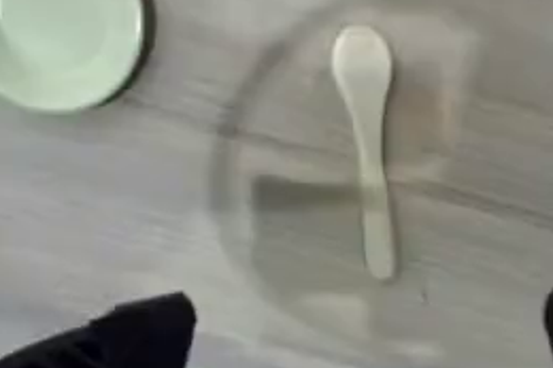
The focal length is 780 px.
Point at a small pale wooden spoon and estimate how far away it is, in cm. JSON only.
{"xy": [360, 58], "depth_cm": 32.6}
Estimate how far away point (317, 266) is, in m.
0.356
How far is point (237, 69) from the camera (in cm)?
33.1
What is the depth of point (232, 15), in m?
0.325
